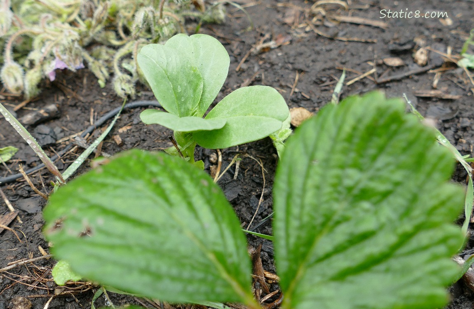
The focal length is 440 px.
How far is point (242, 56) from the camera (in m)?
0.28
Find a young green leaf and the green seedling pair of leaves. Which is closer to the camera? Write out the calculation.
Young green leaf: at (151, 230), depth ≈ 12.5 cm
Green seedling pair of leaves: at (195, 92), depth ≈ 18.1 cm
Comparison: 12.5 < 18.1
Closer: young green leaf
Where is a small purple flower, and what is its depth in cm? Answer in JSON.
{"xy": [62, 66], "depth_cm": 24.8}
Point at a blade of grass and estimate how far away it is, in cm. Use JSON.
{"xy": [90, 148], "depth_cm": 21.0}
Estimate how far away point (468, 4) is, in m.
0.32
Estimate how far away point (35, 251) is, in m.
0.19
